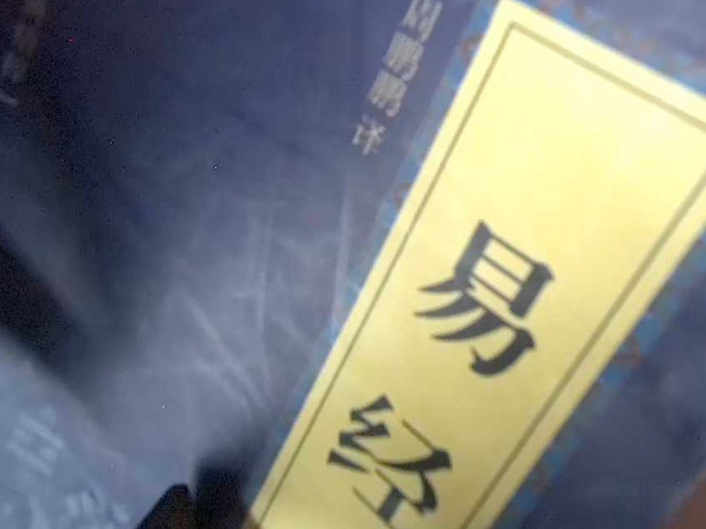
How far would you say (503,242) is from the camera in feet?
0.22

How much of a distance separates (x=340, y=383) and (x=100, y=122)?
0.183 ft

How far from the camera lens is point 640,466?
6.6cm

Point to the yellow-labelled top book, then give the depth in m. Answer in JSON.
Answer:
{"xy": [525, 274], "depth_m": 0.068}

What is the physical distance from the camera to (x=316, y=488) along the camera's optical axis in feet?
0.29

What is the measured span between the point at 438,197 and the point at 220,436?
0.175 feet

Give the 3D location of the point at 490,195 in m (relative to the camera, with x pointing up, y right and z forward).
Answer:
(0.008, 0.017, 0.068)

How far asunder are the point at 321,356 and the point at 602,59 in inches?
2.06

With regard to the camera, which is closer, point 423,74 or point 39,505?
point 423,74

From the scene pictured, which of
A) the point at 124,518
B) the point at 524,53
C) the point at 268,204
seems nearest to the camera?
the point at 524,53

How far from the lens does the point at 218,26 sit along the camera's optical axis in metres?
0.08

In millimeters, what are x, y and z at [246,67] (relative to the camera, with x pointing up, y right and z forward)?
(27, -16, 80)

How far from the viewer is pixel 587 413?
0.220 feet

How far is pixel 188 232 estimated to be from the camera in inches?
3.55

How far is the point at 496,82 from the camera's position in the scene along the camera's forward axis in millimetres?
65

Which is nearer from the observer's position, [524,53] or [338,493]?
[524,53]

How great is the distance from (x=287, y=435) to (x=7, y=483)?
64 mm

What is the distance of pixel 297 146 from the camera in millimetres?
79
